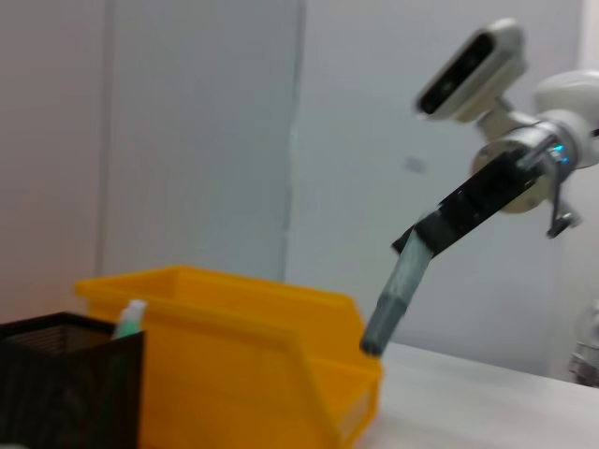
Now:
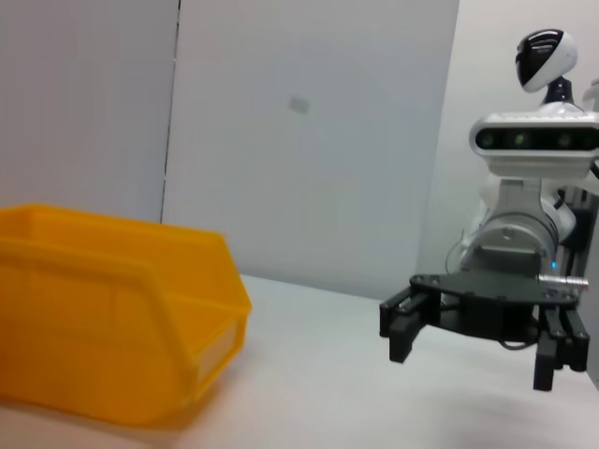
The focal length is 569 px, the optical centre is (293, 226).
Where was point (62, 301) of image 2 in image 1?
[211, 360]
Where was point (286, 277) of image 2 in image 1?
[408, 338]
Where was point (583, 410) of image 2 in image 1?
out of view
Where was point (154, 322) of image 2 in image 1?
[298, 384]
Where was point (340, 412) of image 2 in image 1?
out of view
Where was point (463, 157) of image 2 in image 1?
[589, 211]
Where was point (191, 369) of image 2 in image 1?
[333, 434]
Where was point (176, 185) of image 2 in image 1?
[296, 245]
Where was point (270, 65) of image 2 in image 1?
[389, 128]
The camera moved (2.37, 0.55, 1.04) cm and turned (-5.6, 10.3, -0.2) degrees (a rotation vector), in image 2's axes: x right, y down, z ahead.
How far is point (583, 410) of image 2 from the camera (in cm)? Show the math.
In image 1: out of view, so can't triangulate
Estimated depth ≈ 52.4 cm
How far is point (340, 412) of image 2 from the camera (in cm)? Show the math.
In image 1: out of view, so can't triangulate
Estimated depth ≈ 45.5 cm
